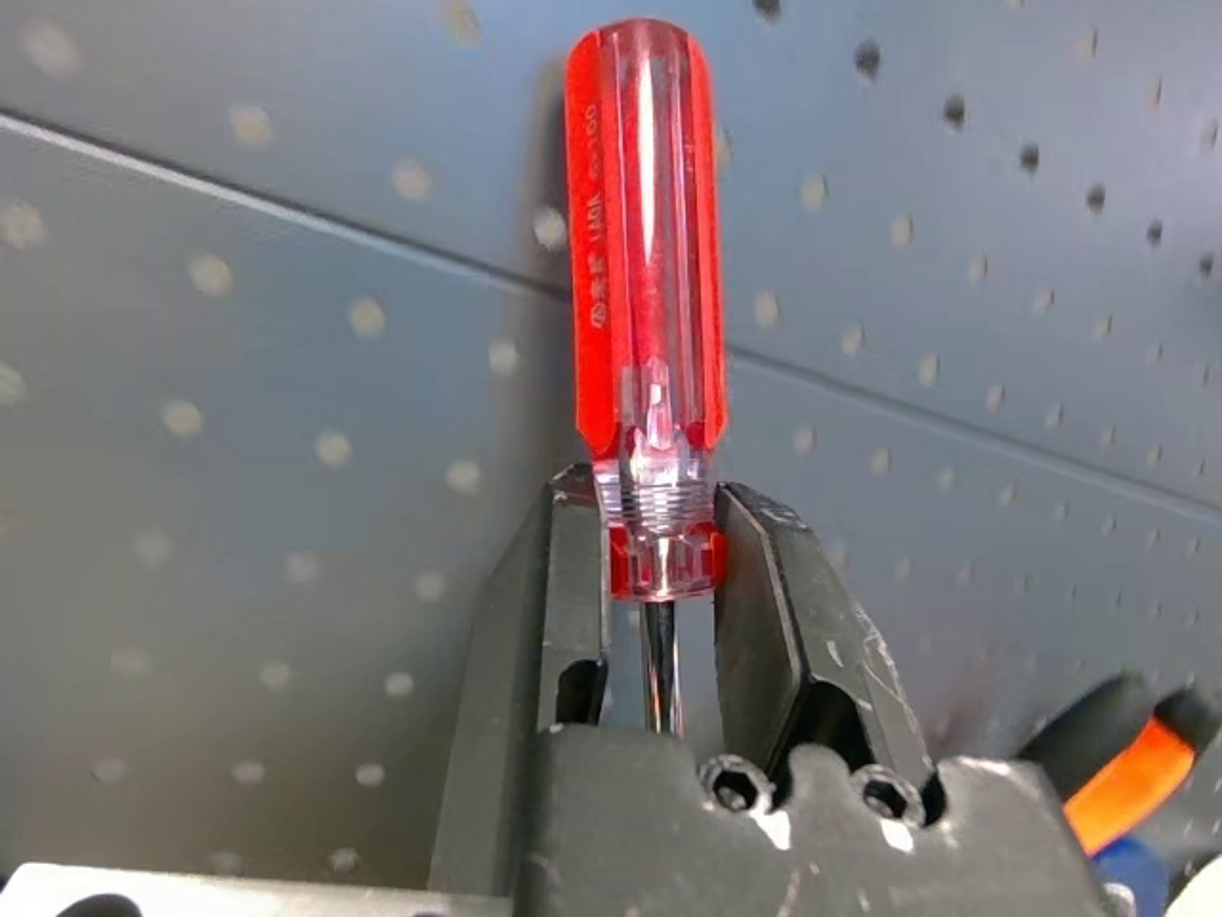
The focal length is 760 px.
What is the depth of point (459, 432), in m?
0.144
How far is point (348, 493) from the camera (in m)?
0.141
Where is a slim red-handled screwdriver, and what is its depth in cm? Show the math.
Location: (638, 94)
Endpoints: (577, 379), (722, 373)
Span in the image = √((722 - 577)² + (379 - 373)²) = 145 px
Real span ≈ 2.2 cm
Distance from the camera = focal length · real span / span in the image = 760 · 2.2 / 145 = 11.5 cm
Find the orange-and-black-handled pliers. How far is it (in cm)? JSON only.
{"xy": [1117, 753], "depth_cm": 18.4}
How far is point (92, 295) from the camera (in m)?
0.117
